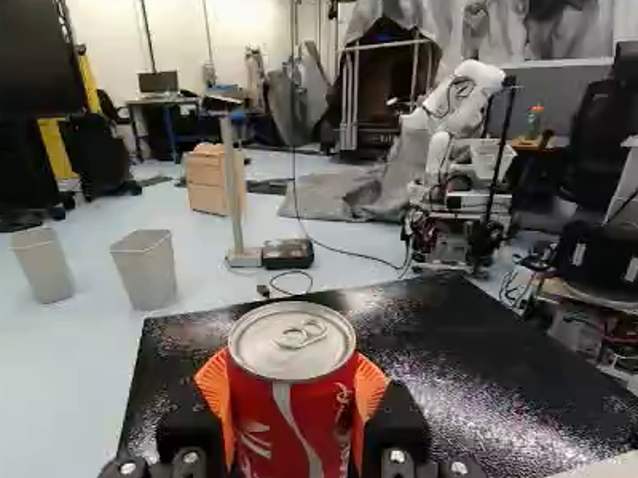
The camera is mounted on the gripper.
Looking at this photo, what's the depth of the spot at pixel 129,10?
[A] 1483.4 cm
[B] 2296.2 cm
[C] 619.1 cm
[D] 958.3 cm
[C] 619.1 cm
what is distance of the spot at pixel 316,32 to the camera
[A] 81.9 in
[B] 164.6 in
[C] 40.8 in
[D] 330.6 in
[D] 330.6 in
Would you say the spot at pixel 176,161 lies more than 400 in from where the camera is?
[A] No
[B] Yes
[A] No
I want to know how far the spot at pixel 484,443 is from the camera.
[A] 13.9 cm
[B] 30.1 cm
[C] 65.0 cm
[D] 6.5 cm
[B] 30.1 cm
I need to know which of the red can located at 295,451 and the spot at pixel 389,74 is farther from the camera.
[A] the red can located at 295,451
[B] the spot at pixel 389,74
[B] the spot at pixel 389,74
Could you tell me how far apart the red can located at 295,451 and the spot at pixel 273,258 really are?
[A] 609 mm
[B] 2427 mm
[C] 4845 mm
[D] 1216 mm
[B] 2427 mm
